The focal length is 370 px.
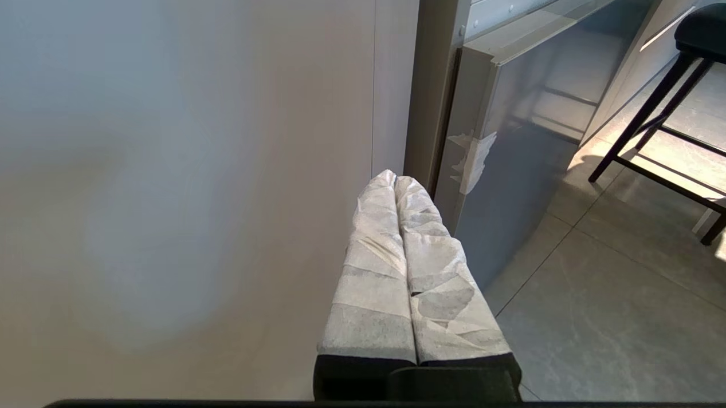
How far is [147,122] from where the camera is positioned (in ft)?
0.794

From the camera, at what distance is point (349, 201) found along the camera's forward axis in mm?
475

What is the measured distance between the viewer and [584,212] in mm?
1313

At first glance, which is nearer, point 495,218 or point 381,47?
point 381,47

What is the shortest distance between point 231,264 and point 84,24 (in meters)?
0.236

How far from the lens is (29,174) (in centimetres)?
20.8

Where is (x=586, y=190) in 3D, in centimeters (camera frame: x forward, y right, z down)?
(139.2, 83.3, -5.1)

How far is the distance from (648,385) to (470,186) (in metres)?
0.823

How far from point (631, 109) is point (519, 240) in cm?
119.3

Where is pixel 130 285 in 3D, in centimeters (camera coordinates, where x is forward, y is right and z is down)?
(29.5, -18.7, 6.6)

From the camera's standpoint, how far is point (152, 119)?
9.61 inches

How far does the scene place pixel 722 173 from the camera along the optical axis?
4.781 feet

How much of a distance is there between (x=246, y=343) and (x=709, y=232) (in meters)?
1.463

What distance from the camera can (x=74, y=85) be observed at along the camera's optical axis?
0.666ft

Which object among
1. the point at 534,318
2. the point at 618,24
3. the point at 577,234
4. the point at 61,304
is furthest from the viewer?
the point at 577,234

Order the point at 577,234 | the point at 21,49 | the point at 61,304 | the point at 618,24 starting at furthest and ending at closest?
the point at 577,234
the point at 618,24
the point at 61,304
the point at 21,49

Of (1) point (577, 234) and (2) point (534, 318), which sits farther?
(1) point (577, 234)

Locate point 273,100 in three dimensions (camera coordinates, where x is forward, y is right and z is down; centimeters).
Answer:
(30.8, -7.4, -8.5)

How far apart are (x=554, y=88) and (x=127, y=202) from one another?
0.577 m

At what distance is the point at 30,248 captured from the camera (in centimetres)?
22.7

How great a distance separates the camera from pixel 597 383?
0.911 metres

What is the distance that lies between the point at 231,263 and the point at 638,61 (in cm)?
163.0
